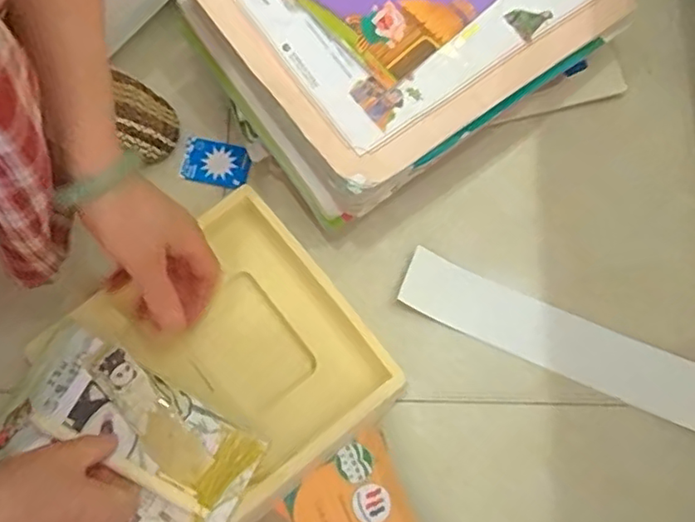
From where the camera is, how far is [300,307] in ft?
1.555

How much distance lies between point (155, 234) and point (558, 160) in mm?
344

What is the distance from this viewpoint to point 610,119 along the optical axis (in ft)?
1.729

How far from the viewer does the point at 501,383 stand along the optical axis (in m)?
0.478

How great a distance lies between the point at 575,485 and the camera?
18.34 inches

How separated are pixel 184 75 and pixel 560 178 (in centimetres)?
34.7

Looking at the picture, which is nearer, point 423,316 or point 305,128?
point 305,128

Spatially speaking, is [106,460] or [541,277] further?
[541,277]

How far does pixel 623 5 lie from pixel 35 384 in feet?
1.729

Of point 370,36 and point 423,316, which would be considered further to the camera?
point 423,316

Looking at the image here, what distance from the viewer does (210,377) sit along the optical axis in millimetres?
461

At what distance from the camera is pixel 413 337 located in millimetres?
482

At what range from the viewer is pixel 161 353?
18.09 inches

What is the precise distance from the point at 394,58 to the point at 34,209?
0.874 feet

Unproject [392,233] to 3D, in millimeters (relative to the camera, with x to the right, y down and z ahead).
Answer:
(37, -23, 500)

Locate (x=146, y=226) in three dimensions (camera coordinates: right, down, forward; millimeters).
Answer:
(-127, -22, 376)

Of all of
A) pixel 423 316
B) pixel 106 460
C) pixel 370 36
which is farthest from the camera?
pixel 423 316

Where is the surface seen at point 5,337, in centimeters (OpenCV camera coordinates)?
(-28.7, 6.4, 49.4)

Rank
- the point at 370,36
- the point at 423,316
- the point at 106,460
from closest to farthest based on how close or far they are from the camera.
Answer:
the point at 106,460 → the point at 370,36 → the point at 423,316

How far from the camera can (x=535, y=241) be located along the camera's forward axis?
511mm

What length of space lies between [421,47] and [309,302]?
209 mm

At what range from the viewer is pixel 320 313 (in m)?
0.472
